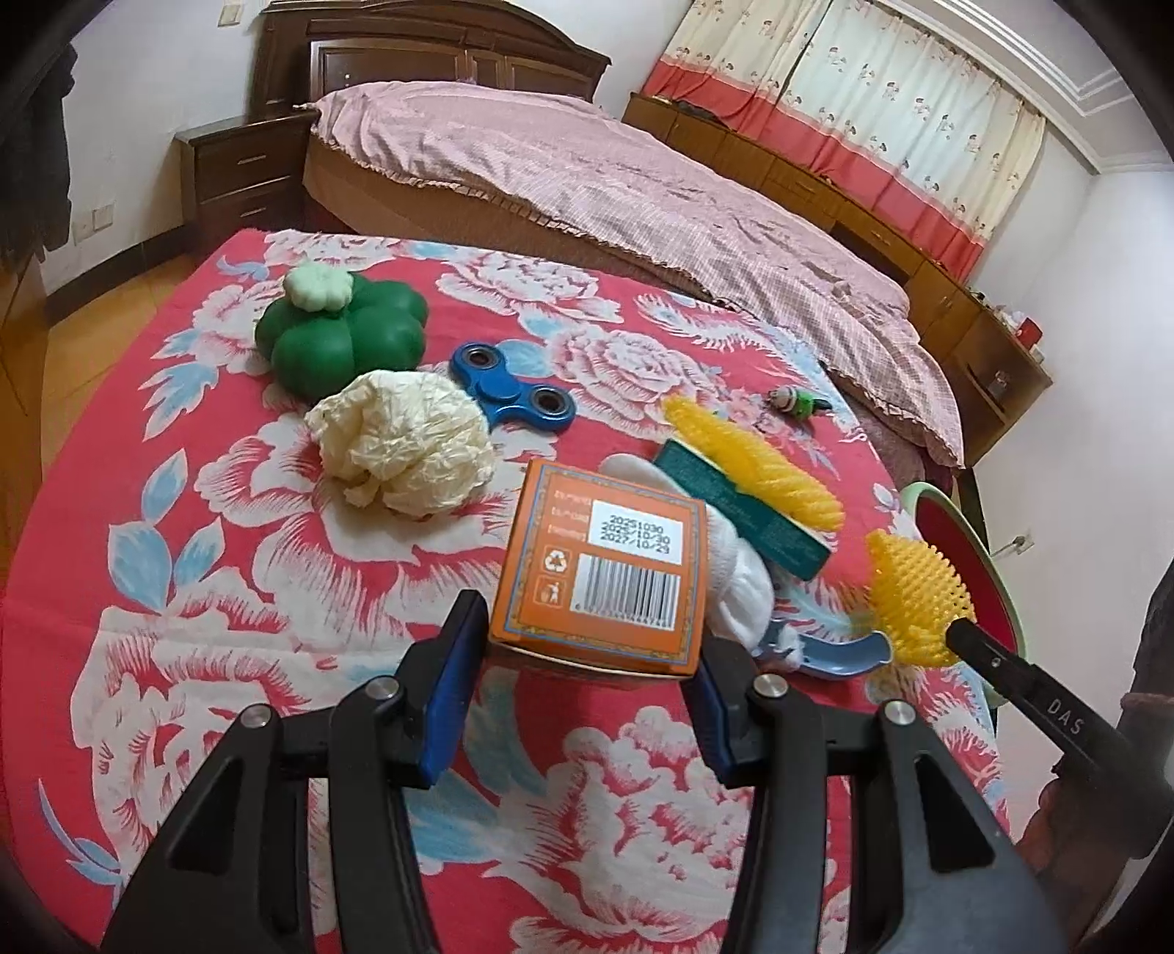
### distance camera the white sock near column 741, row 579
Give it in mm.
155 mm

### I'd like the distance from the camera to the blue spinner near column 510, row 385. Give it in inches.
8.5 in

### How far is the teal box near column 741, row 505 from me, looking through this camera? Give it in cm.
17.7 cm

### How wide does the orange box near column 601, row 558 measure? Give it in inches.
1.7 in

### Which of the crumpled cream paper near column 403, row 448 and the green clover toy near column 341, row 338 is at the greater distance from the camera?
the green clover toy

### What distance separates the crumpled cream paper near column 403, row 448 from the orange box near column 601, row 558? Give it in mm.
89 mm

